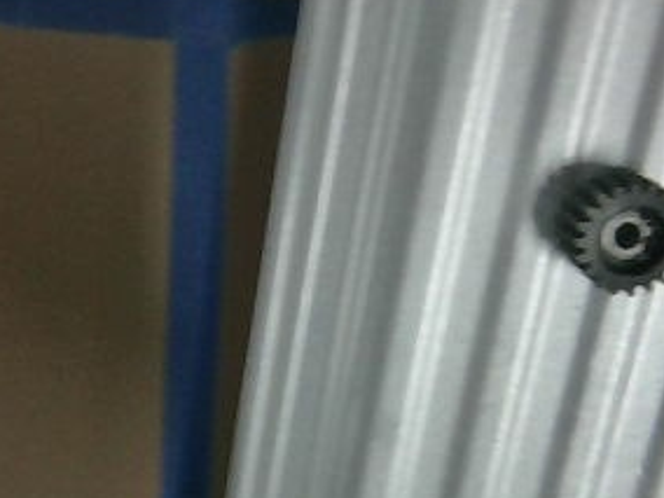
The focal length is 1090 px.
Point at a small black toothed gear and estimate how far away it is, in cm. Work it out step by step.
Location: (623, 225)
Edges: (592, 280), (644, 177)
Size in the image = √((644 - 592)² + (280 - 177)²) = 115 px
Actual size ≈ 2.0 cm
Depth = focal length · actual size / size in the image = 1090 · 2.0 / 115 = 19.0 cm
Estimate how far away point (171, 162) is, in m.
0.199
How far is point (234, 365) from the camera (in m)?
0.212
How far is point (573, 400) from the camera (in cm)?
21.6
